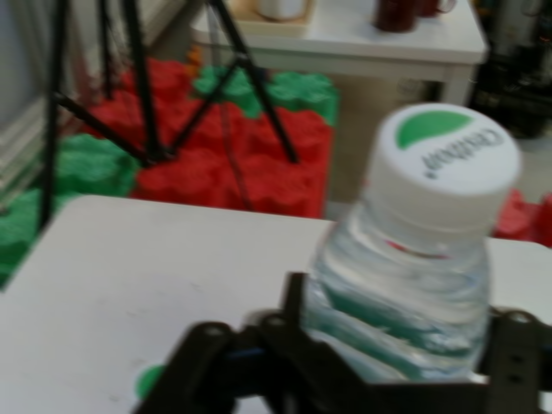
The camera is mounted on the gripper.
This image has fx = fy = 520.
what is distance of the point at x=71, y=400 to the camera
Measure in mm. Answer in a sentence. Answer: The z-distance from the camera to the point at x=71, y=400 is 461 mm.
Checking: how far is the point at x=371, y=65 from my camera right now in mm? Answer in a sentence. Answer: Along the camera's viewing axis, the point at x=371, y=65 is 1082 mm out.
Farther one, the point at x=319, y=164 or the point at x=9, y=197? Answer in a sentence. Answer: Depth comparison of the point at x=319, y=164 and the point at x=9, y=197: the farther is the point at x=319, y=164.
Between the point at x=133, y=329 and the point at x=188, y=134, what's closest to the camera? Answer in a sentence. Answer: Comparing the point at x=133, y=329 and the point at x=188, y=134, the smaller distance from the camera belongs to the point at x=133, y=329.
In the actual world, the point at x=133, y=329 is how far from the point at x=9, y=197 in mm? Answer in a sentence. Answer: distance from the point at x=133, y=329 to the point at x=9, y=197 is roughly 370 mm
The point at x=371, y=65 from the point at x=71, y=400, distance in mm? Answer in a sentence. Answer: Measured point to point, the point at x=371, y=65 and the point at x=71, y=400 are 861 mm apart.
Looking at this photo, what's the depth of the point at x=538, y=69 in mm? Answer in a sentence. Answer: The scene depth at the point at x=538, y=69 is 1767 mm.
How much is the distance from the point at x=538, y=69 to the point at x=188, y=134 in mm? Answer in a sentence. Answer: The distance from the point at x=538, y=69 to the point at x=188, y=134 is 1451 mm.
